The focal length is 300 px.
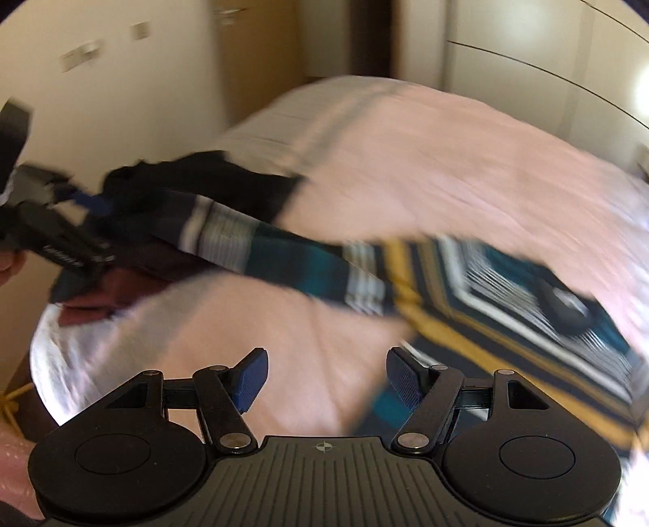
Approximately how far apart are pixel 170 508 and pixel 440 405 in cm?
6.6

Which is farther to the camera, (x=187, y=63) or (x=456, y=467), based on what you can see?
(x=187, y=63)

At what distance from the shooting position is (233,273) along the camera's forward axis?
426 millimetres

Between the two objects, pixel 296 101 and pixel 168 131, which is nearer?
pixel 296 101

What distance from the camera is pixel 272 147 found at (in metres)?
0.651

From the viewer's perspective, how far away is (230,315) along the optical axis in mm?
387

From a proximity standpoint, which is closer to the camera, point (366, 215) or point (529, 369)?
point (529, 369)

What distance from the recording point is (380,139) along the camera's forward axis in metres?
0.663

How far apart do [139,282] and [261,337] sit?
202 millimetres

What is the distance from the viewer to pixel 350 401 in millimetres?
313

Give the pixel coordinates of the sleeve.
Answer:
(263, 243)

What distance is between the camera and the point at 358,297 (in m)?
0.398

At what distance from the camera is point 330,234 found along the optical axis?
48.2 centimetres

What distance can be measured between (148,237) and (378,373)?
35.6cm

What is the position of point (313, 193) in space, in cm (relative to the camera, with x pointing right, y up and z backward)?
(-0.9, 16.0, -54.6)

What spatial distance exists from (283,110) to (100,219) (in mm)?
584

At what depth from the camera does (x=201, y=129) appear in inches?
66.23

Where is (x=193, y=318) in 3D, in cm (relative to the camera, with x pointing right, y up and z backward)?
(-16.7, -5.0, -38.1)
